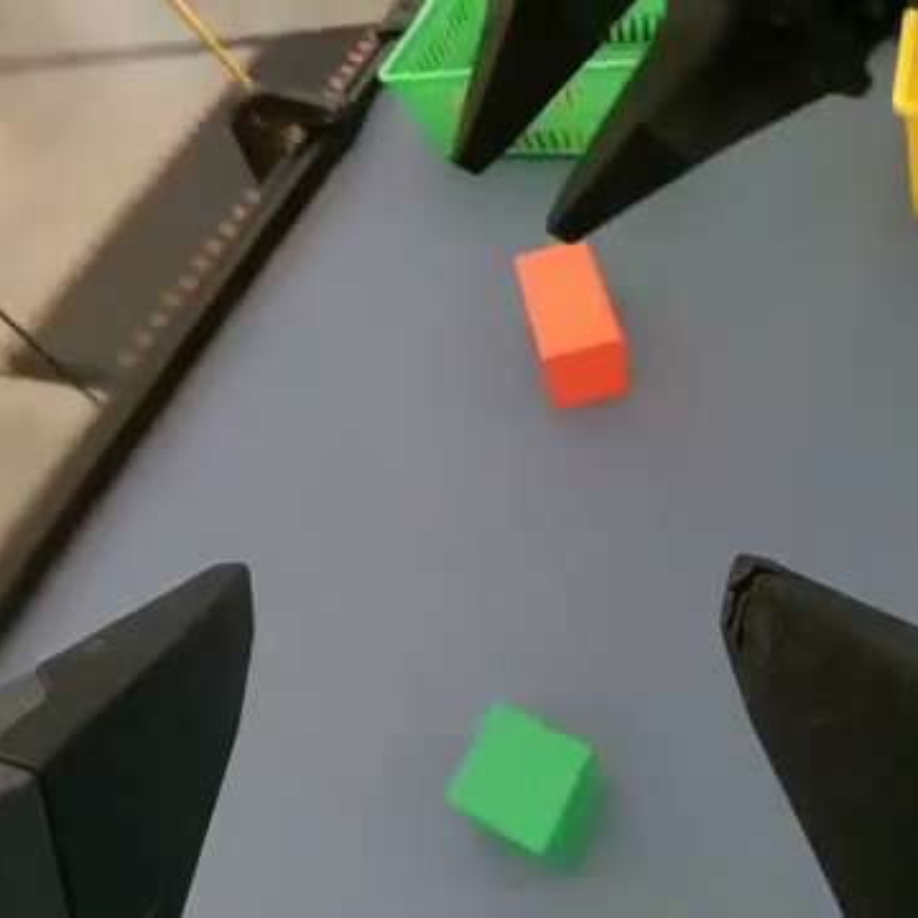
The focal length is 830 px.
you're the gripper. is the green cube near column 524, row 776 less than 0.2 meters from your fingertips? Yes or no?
yes
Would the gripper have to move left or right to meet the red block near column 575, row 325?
Right, as far as I can tell.
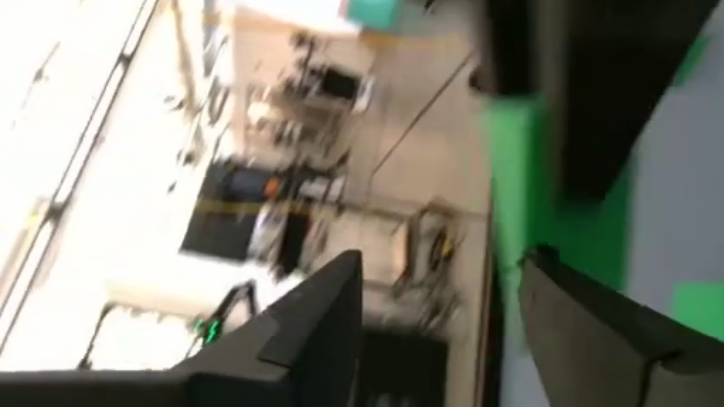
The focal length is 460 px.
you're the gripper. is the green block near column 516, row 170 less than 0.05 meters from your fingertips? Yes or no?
yes
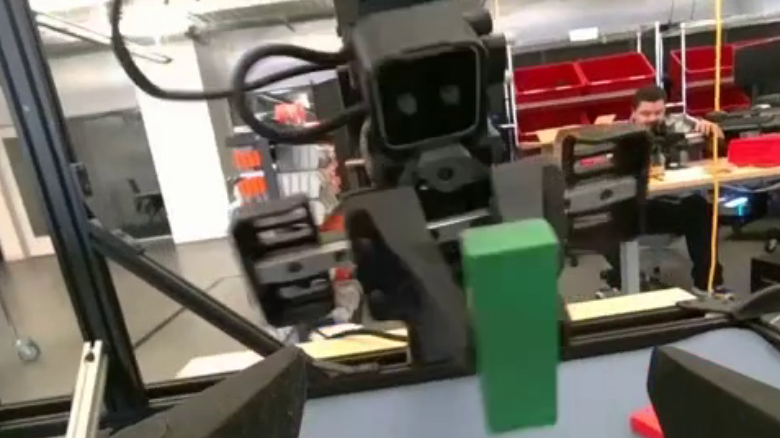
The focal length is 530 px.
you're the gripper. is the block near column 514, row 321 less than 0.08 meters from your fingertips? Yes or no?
yes
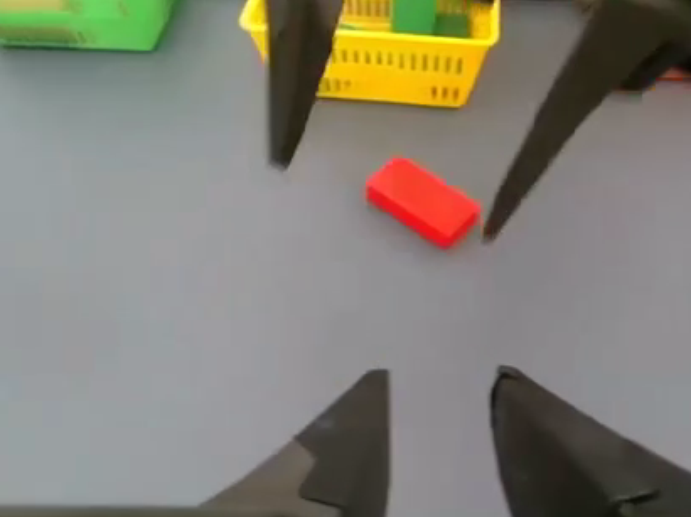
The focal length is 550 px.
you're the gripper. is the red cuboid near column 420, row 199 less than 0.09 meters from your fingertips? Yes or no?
no
